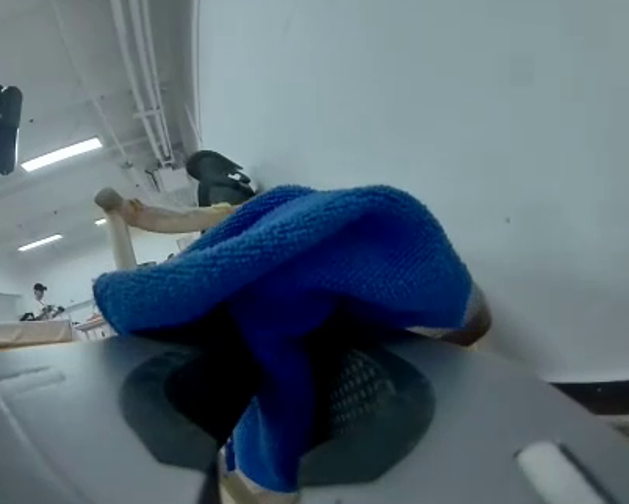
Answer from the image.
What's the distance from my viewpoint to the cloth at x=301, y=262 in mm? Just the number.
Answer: 80
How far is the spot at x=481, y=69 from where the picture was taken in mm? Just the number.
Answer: 235
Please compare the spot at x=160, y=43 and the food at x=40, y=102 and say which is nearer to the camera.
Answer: not in this picture
